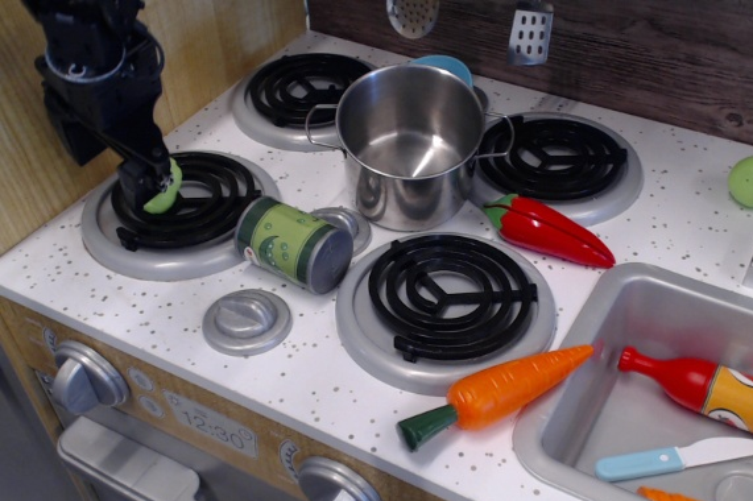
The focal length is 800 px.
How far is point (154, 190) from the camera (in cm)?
51.0
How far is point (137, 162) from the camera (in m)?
0.467
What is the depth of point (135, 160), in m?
0.468
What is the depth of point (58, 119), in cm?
48.0
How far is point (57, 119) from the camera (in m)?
0.481
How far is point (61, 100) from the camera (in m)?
0.477
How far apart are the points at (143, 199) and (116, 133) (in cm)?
4.7
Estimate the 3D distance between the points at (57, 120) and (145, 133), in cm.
6.7
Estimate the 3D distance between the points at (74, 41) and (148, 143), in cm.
7.2
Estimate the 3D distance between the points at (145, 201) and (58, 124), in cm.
6.6
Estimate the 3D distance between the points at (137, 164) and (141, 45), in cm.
6.9
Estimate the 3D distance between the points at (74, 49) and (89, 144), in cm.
12.4
